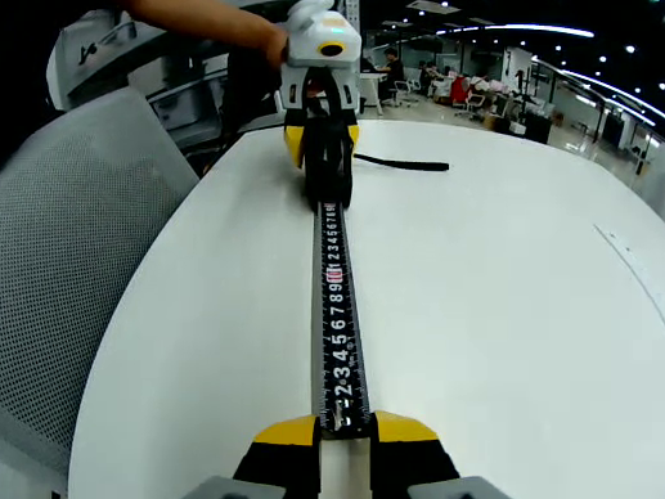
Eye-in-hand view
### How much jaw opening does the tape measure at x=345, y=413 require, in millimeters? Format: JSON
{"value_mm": 27}

